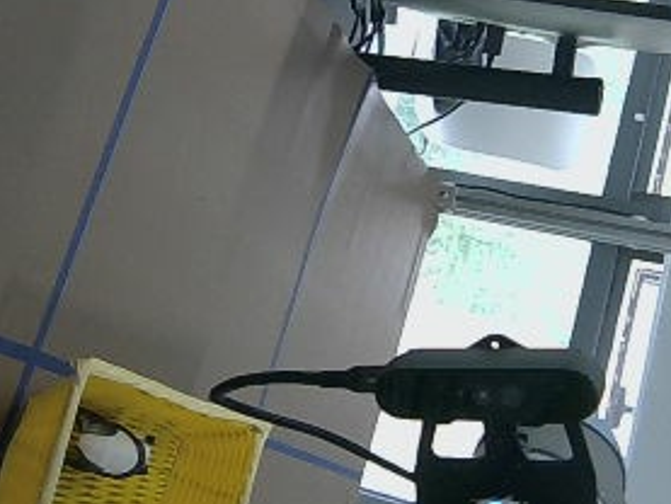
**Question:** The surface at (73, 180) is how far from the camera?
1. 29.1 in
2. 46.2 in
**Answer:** 1

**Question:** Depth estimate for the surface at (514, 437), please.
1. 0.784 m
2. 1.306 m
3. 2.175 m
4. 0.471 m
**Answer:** 4

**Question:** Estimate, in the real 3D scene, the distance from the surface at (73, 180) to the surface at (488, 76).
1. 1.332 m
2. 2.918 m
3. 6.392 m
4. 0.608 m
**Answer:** 4

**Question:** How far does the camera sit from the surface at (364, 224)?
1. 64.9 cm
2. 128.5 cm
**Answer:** 2

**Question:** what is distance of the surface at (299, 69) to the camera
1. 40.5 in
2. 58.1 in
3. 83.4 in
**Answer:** 1

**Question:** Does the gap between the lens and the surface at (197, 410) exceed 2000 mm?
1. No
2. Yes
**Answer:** 1

